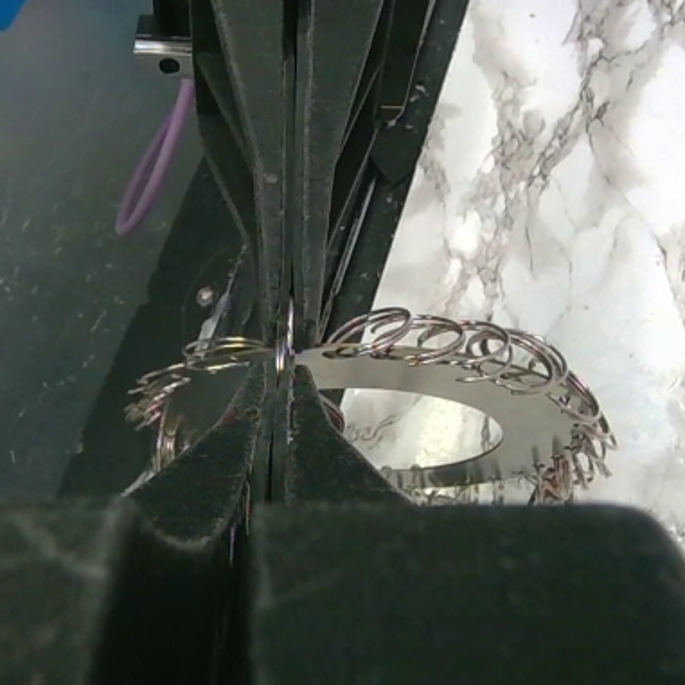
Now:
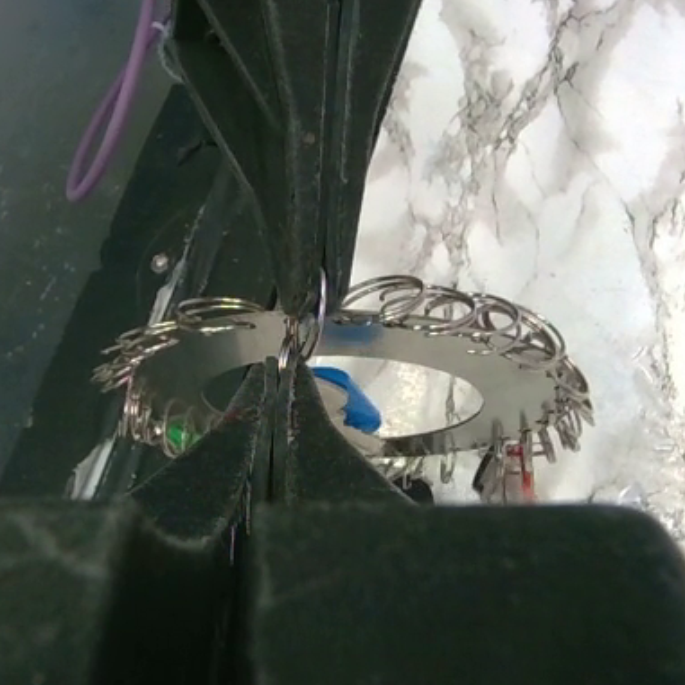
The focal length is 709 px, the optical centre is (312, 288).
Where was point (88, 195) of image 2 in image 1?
[138, 231]
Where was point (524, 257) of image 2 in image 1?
[557, 290]
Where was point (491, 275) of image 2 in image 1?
[525, 308]
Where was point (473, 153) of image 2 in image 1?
[507, 190]
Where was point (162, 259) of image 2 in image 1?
[207, 293]
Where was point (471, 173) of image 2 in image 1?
[505, 209]
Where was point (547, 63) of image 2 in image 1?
[578, 102]
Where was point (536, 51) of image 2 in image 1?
[567, 91]
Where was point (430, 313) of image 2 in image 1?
moved
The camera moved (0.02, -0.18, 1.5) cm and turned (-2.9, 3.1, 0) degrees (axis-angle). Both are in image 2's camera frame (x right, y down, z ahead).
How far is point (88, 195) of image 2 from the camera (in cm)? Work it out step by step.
In image 1: (138, 231)
Lens distortion: small
Corrected for the turn = (138, 231) rotated by (2.9, -3.1, 0) degrees = (96, 194)
Parallax in x = 96 - 88 = 8 px, too small to triangulate
Estimated depth ≈ 46.7 cm
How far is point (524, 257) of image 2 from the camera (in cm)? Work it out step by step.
In image 1: (557, 290)
Lens distortion: small
Corrected for the turn = (557, 290) rotated by (2.9, -3.1, 0) degrees = (515, 254)
Parallax in x = 515 - 524 = -9 px, too small to triangulate
Estimated depth ≈ 35.8 cm
